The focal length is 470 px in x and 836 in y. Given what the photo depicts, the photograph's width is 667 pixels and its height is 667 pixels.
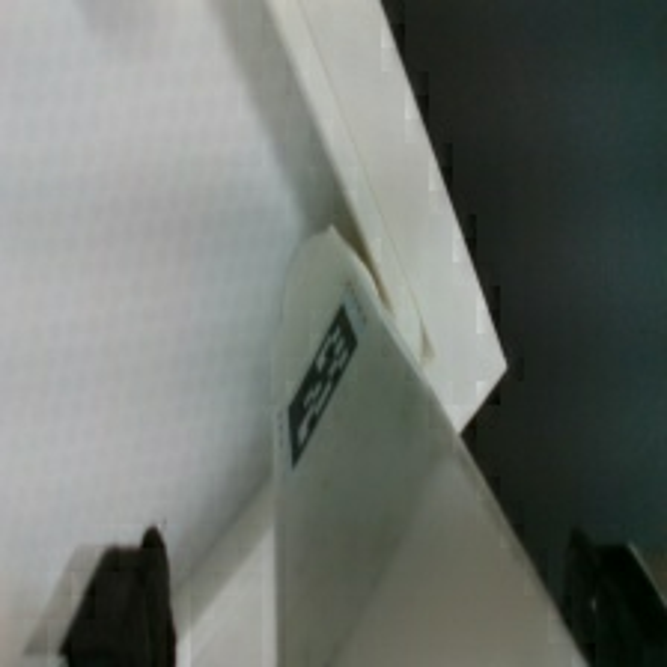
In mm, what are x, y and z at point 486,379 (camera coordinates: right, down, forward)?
(55, 11, 174)

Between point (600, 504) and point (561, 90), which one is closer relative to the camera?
point (561, 90)

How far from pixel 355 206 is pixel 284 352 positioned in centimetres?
4.1

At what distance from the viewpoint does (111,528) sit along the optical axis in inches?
7.26

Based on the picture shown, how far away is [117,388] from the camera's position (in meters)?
0.177

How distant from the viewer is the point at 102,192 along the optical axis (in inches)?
6.56

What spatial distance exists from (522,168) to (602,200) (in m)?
0.038

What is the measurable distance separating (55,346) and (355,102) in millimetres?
119

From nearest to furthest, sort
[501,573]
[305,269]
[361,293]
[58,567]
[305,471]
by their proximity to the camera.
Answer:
[501,573] → [305,471] → [361,293] → [305,269] → [58,567]

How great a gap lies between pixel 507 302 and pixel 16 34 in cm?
18.9

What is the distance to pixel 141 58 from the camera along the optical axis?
0.533 feet

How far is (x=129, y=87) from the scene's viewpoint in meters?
0.163

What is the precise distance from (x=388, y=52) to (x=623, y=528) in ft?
0.572

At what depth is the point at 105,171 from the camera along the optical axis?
6.52 inches

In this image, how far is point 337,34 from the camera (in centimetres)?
14.9

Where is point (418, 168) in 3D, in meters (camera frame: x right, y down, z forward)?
(0.027, -0.030, 0.158)

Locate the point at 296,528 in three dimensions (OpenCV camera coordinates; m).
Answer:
(-0.008, 0.020, 0.085)

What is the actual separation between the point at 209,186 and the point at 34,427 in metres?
0.082

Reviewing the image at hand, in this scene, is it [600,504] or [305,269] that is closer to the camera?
[305,269]

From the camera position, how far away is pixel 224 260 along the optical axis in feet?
0.579

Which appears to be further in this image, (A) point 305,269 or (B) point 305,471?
(A) point 305,269

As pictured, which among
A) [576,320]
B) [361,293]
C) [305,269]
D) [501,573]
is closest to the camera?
[501,573]

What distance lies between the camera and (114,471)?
181 mm
